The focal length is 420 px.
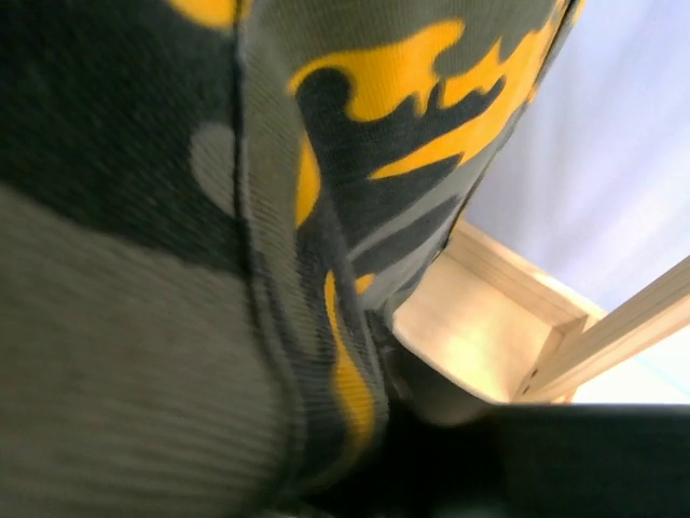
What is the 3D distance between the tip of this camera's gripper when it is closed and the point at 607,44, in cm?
38.4

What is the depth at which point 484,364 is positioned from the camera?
433mm

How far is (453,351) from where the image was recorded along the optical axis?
0.435 metres

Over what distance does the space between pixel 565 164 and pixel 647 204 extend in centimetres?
8.6

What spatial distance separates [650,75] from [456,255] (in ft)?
0.814

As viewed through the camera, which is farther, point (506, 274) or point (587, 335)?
point (506, 274)

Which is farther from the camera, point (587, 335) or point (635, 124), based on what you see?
point (635, 124)

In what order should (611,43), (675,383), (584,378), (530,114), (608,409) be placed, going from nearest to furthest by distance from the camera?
(608,409)
(584,378)
(611,43)
(530,114)
(675,383)

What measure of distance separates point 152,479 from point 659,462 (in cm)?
4.1

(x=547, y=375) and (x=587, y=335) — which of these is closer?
(x=587, y=335)

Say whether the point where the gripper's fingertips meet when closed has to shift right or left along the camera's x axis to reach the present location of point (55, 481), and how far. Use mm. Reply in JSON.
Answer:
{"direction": "left", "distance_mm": 17}

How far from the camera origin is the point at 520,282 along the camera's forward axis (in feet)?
1.547

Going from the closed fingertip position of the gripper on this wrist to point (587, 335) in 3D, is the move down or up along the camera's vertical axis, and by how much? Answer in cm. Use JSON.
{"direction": "down", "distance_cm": 3.9}

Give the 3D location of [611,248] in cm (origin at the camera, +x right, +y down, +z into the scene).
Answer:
(29.3, -1.5, 45.9)

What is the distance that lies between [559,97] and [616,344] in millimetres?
255

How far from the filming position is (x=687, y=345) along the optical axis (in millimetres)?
462

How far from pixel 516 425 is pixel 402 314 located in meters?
0.423

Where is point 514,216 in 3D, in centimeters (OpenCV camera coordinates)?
(20.8, -5.6, 51.5)

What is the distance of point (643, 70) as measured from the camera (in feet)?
1.184

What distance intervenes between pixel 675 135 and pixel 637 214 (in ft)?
0.274

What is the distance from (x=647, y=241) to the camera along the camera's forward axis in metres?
0.432

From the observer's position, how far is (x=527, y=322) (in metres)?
0.476

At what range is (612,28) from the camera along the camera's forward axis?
1.177 feet

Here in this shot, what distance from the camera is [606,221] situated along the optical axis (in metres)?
0.448

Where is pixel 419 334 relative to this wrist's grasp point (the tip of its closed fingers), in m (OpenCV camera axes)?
(0.082, 0.054, 0.291)

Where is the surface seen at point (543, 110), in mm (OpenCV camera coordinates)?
(204, -156, 429)

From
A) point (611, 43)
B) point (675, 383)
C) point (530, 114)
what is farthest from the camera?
point (675, 383)
